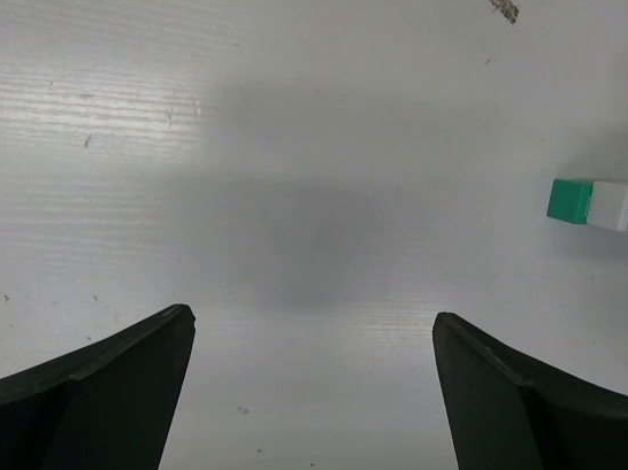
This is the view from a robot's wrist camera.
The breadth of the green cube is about three centimetres.
